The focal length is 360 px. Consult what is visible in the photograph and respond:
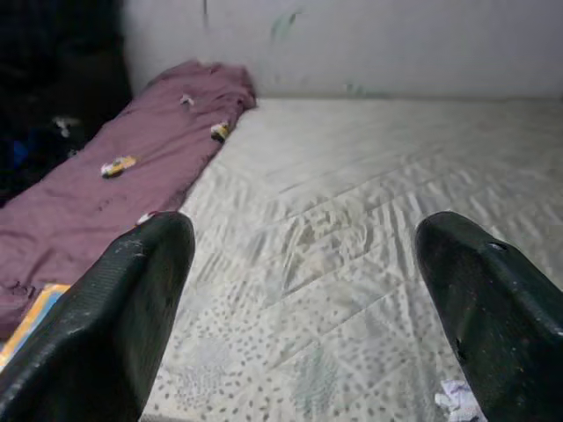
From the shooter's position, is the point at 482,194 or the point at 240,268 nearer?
the point at 240,268

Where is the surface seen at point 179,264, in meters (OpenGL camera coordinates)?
(-0.027, -0.013, -0.092)

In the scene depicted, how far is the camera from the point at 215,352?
520 mm

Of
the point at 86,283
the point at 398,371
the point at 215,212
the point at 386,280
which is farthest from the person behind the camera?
the point at 215,212

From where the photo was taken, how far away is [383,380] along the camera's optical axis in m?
0.472

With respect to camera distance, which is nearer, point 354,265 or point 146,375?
point 146,375

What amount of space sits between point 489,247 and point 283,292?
552mm

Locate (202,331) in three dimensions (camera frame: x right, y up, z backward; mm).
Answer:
(-124, -184, -551)

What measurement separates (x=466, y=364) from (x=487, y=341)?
11mm

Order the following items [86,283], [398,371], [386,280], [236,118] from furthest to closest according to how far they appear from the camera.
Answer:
[236,118]
[386,280]
[398,371]
[86,283]

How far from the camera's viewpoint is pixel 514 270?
6.8 centimetres

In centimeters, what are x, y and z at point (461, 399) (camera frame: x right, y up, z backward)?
(22.0, -23.2, -44.2)

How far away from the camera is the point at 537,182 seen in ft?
2.864

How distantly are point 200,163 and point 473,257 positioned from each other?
97.8cm

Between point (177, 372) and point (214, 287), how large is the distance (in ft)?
0.528

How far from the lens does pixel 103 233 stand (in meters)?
0.734

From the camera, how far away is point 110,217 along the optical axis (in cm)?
78.1

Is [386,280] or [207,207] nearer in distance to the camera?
[386,280]

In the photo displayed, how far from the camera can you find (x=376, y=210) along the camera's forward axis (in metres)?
0.798

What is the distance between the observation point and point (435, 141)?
108.3cm

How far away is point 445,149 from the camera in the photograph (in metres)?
1.039

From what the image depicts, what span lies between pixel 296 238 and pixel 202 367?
31.2cm

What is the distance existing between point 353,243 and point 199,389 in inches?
15.11
